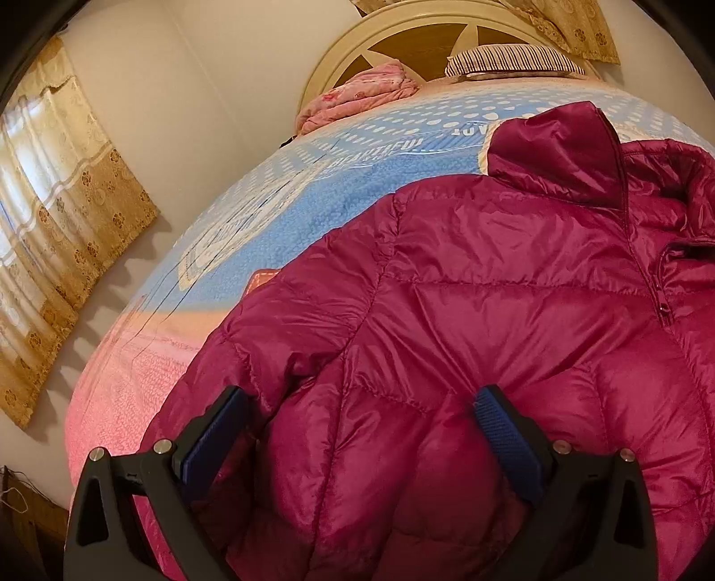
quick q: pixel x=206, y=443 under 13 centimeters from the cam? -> yes
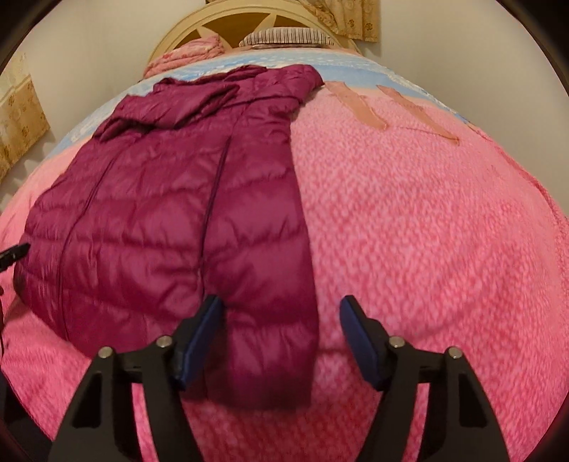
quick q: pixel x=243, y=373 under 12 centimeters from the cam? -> yes
